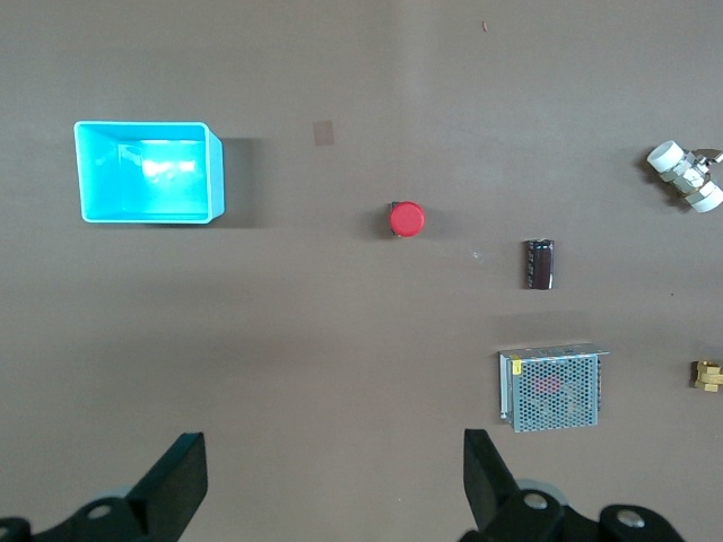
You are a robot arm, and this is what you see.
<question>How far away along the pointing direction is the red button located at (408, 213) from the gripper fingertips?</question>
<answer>about 12.8 inches</answer>
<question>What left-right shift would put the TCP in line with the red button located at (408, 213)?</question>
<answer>right by 2.2 inches</answer>
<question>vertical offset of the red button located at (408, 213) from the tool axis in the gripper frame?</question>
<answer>up by 4.0 inches</answer>
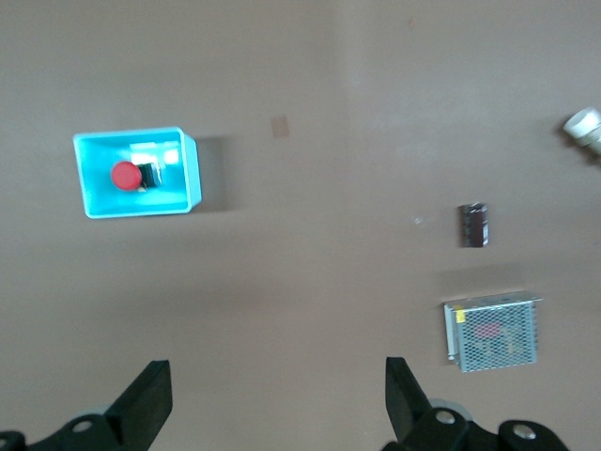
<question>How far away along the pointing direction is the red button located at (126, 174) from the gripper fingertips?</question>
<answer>about 12.3 inches</answer>
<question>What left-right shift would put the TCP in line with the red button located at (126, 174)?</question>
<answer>left by 8.6 inches</answer>
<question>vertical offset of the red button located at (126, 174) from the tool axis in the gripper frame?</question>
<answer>up by 4.2 inches</answer>
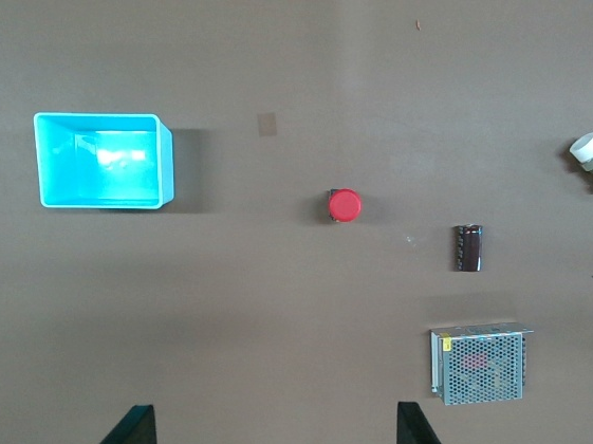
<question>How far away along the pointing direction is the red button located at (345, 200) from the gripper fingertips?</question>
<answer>about 12.8 inches</answer>
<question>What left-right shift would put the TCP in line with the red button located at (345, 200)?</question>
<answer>right by 2.2 inches</answer>
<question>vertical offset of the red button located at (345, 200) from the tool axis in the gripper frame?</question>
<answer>up by 4.0 inches</answer>
